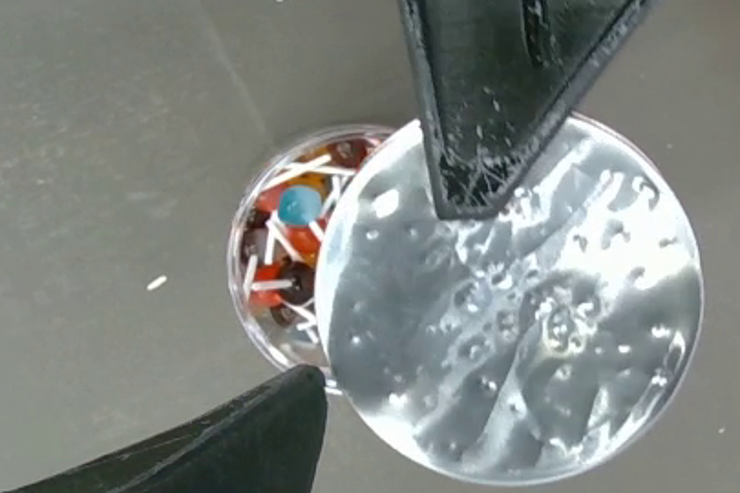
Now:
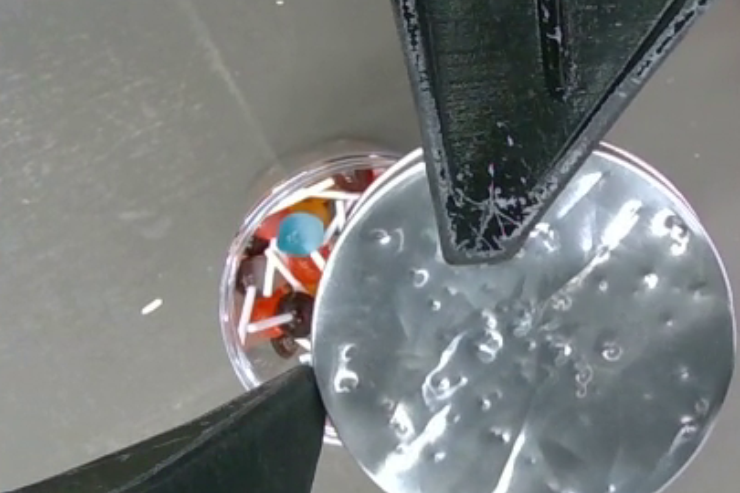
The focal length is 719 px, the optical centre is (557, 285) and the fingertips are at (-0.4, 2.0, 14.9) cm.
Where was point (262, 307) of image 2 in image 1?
[264, 273]
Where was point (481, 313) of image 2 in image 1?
[469, 266]
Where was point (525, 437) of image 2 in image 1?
[509, 385]
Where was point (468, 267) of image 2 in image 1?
[458, 222]
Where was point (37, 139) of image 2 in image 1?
[52, 124]
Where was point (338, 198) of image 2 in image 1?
[335, 173]
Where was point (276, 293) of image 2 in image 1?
[277, 262]
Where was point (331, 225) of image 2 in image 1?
[328, 198]
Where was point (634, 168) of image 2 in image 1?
[608, 136]
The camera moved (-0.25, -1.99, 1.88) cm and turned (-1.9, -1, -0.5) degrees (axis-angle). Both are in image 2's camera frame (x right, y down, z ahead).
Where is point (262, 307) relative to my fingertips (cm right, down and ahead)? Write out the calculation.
Match in image 1: (264, 273)
Lens distortion: small
With the camera's turn undone = (264, 273) rotated by (1.9, 1, 0.5) degrees = (278, 247)
Parallax in y = 247 − 307 = -60 px
Pixels from centre = 247 − 285 = -38 px
Depth = (focal length × move down − pixels from centre × move ahead) ÷ parallax = (719 × (-1.99) − (-38) × 1.88) ÷ (-60) = (-1430.81 − (-71.44)) ÷ (-60) = -1359.37 ÷ (-60) = 22.7 cm
Right of the camera = (x − centre x) × depth ÷ focal length = (262 − 557) × 22.7 ÷ 719 = -9.3 cm
Down from the camera = (y − centre y) × depth ÷ focal length = (307 − 285) × 22.7 ÷ 719 = 0.7 cm
From the fingertips = (right, down, depth) − fingertips = (-9.3, 0.7, 22.7) − (-0.4, 2.0, 14.9) = (-8.9, -1.3, 7.8) cm
Would closing now pinch that exact spot? no
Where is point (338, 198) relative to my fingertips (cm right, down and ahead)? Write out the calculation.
Match in image 1: (335, 173)
Lens distortion: small
With the camera's turn undone = (335, 173) rotated by (1.9, 1, 0.5) degrees = (349, 147)
Parallax in y = 147 − 198 = -51 px
Pixels from centre = 147 − 285 = -138 px
Depth = (focal length × move down − pixels from centre × move ahead) ÷ parallax = (719 × (-1.99) − (-138) × 1.88) ÷ (-51) = (-1430.81 − (-259.44)) ÷ (-51) = -1171.37 ÷ (-51) = 23.0 cm
Right of the camera = (x − centre x) × depth ÷ focal length = (338 − 557) × 23.0 ÷ 719 = -7.0 cm
Down from the camera = (y − centre y) × depth ÷ focal length = (198 − 285) × 23.0 ÷ 719 = -2.8 cm
From the fingertips = (right, down, depth) − fingertips = (-7.0, -2.8, 23.0) − (-0.4, 2.0, 14.9) = (-6.6, -4.8, 8.1) cm
Would closing now pinch that exact spot? no
